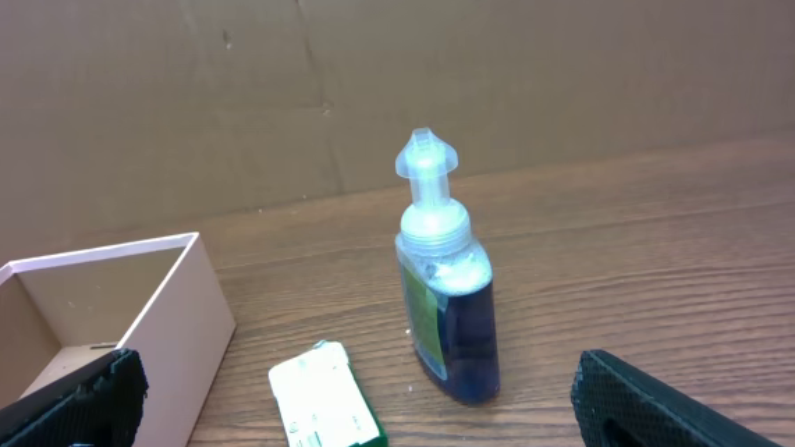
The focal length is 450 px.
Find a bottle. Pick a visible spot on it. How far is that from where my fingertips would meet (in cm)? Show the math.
Where the fingertips would meet: at (351, 375), depth ≈ 9.5 cm
Bottle: at (442, 254), depth ≈ 26.6 cm
Ahead = object depth - fingertip depth = 26.6 - 9.5 = 17.1 cm
Right of the fingertips ≈ 5.3 cm
Down from the fingertips ≈ -0.9 cm
Total distance = √(ahead² + right² + down²) = √(17.1² + 5.3² + (-0.9)²) = 17.9 cm
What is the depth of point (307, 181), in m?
0.637
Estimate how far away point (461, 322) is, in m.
0.265
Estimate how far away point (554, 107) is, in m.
0.556
